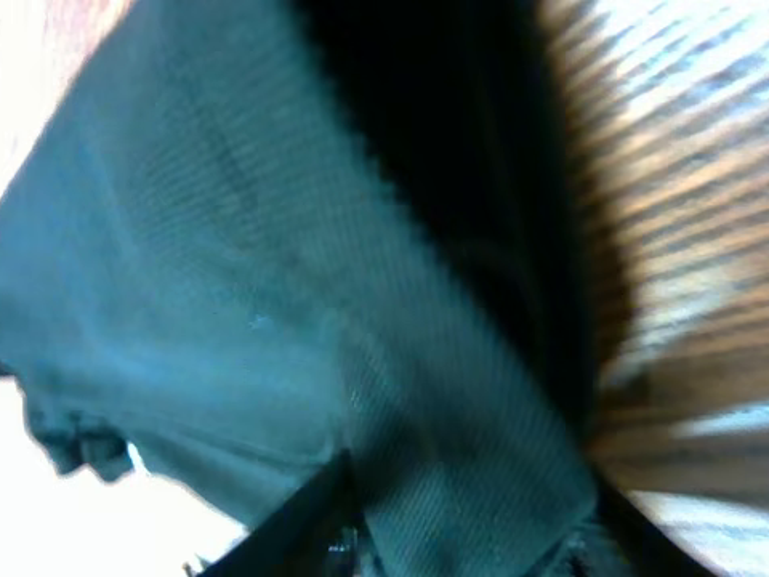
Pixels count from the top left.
How much should the claw move across and up or down to aim at the fabric located at 223,311?
1: left by 56 mm, then up by 15 mm
2: right by 56 mm, then up by 15 mm

1

What's the forward offset of the fabric located at 223,311 from the fingertips along the tool axis?
1: 26 mm
2: 37 mm
3: 18 mm

2

